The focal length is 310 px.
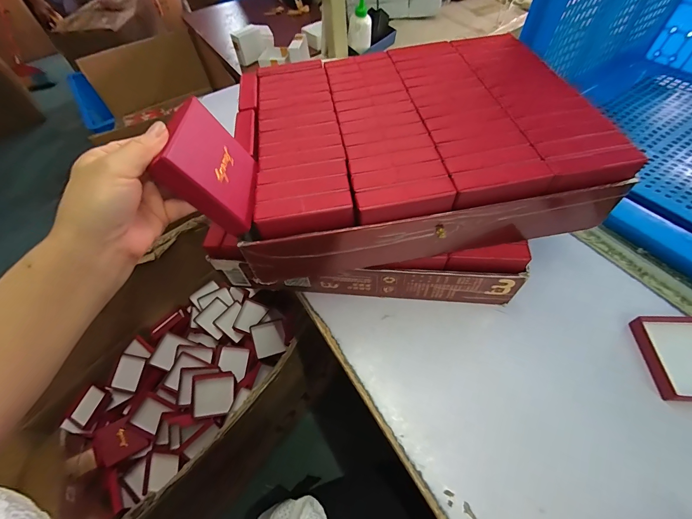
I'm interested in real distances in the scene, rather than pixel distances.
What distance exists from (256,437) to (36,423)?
63.6cm

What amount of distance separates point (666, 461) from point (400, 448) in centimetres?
26.1

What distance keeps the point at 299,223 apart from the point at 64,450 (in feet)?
3.018

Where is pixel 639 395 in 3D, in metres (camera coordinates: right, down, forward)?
(0.328, 0.153, 0.352)

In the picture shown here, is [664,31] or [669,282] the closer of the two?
[669,282]

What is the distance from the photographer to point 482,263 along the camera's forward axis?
36.1 centimetres

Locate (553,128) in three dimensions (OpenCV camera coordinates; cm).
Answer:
(21.2, -13.4, 32.1)

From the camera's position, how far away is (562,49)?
514mm

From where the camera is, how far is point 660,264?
0.441 meters

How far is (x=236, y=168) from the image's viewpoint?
29.7 centimetres

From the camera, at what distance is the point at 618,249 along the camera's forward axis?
453 mm

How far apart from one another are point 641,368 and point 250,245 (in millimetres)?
457

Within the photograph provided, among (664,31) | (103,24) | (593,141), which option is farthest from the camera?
(103,24)

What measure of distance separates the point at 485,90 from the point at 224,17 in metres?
1.244

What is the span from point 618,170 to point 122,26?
253.2cm

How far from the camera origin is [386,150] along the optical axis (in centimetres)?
31.9

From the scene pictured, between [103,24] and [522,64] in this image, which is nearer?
[522,64]

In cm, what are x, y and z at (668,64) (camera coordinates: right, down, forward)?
(70.4, -42.6, 68.5)

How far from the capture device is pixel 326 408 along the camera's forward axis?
946 millimetres

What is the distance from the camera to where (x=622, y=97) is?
63.8cm

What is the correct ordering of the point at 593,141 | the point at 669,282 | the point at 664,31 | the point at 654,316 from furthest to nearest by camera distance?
the point at 664,31
the point at 669,282
the point at 654,316
the point at 593,141

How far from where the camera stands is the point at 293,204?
0.950 ft

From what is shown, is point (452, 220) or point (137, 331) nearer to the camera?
point (452, 220)
